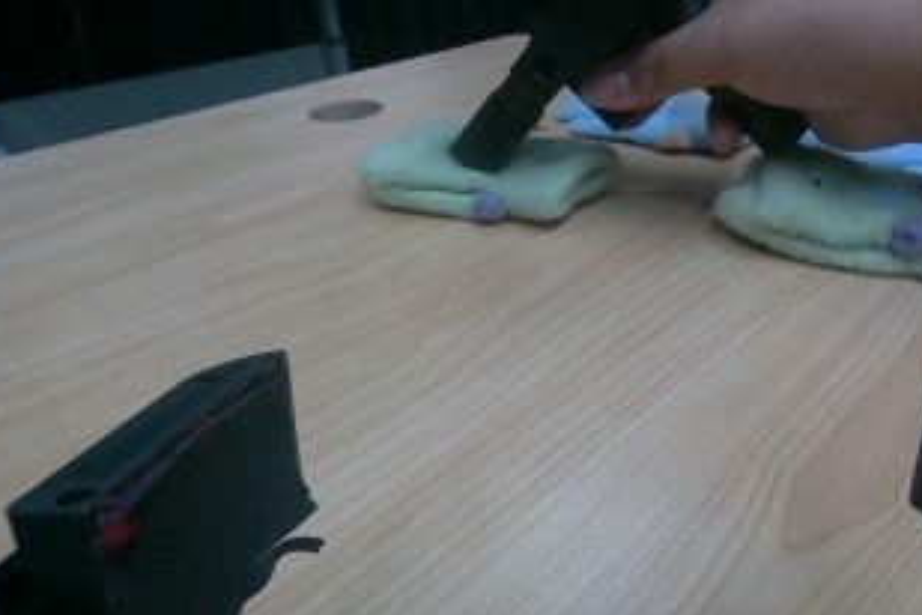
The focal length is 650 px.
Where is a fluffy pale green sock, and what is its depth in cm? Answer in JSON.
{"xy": [562, 171], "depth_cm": 29.2}
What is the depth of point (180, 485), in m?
0.068
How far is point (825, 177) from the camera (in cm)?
26.5
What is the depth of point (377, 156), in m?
0.306
